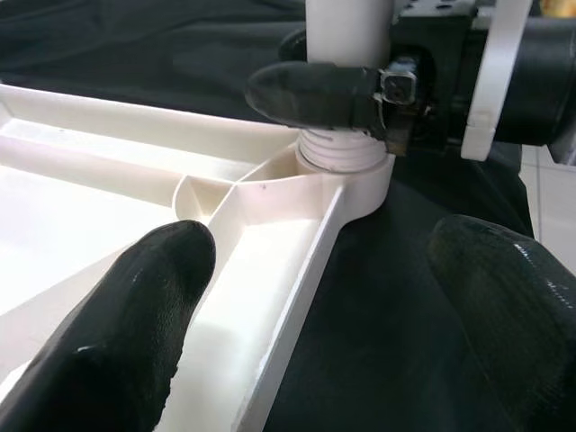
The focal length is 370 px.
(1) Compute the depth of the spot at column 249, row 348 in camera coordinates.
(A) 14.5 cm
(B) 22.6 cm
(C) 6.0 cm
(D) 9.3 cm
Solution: A
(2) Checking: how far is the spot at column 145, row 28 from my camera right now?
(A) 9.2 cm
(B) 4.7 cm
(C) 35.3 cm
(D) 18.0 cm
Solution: C
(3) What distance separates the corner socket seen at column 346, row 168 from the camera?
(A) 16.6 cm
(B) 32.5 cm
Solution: A
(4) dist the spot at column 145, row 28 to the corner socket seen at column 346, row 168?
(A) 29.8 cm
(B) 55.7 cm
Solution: A
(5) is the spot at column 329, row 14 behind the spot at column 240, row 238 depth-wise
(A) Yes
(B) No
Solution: B
